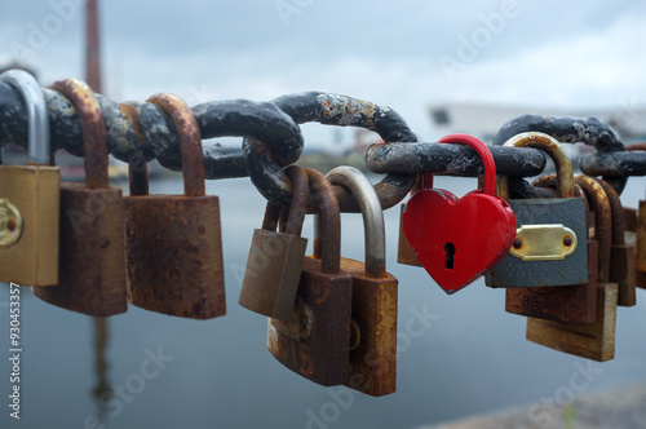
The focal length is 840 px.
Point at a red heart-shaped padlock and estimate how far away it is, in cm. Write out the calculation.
Position in the image: (460, 226)
Opposite edges: (445, 291), (482, 142)
Span in the image = sqrt((482 - 445)^2 + (291 - 142)^2) = 154 px
Real span: about 6.2 cm
Distance from the camera = focal length * real span / span in the image = 840 * 6.2 / 154 = 33.8 cm
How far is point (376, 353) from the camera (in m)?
0.321
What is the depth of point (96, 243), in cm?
27.0
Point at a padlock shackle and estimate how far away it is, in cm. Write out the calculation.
Position in the image: (367, 215)
Opposite edges: (349, 167), (385, 275)
Span in the image = sqrt((385 - 349)^2 + (275 - 167)^2) = 114 px
Real span: about 4.4 cm
Distance from the camera = focal length * real span / span in the image = 840 * 4.4 / 114 = 32.4 cm
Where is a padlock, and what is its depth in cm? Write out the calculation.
Position in the image: (91, 224)
Opposite edges: (85, 84), (91, 314)
Span in the image = sqrt((91 - 85)^2 + (314 - 84)^2) = 230 px
Real span: about 7.4 cm
Distance from the camera = focal length * real span / span in the image = 840 * 7.4 / 230 = 27.0 cm
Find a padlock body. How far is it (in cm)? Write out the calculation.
Position in the image: (372, 331)
Opposite edges: (362, 262), (376, 396)
Span in the image = sqrt((376 - 362)^2 + (396 - 262)^2) = 135 px
Real span: about 5.1 cm
Distance from the camera = focal length * real span / span in the image = 840 * 5.1 / 135 = 31.7 cm
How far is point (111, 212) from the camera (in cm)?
27.0
